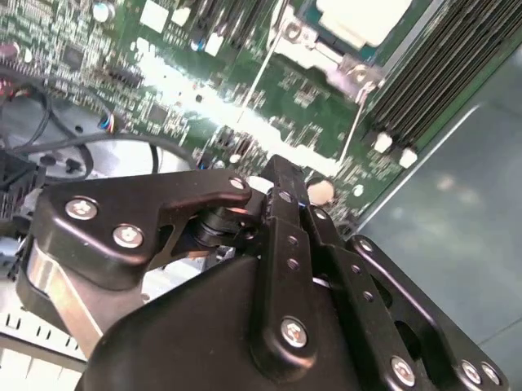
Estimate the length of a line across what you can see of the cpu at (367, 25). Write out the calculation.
Physical size ≈ 4.1 cm
Edge pixels: (319, 25), (395, 25)
Size in pixels = 395 - 319 = 76 px
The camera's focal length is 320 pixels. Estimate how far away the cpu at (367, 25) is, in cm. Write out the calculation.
Distance from the camera = focal length · physical size / size in pixels = 320 · 4.1 / 76 = 17.3 cm
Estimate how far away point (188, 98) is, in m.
0.206
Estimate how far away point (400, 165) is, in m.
0.224
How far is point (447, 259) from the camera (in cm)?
24.3
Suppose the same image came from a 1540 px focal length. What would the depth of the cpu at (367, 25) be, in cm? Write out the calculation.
Distance from the camera = focal length · physical size / size in pixels = 1540 · 4.1 / 76 = 83.1 cm
